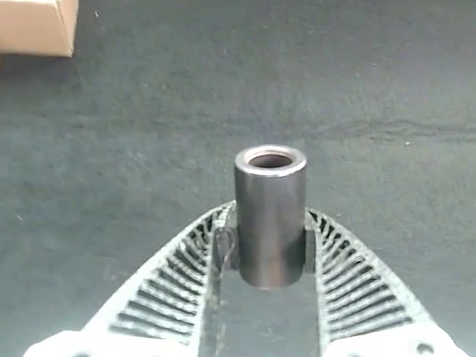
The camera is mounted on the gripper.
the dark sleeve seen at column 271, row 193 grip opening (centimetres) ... 2
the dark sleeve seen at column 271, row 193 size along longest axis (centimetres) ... 4
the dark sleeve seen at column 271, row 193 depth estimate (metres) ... 0.11
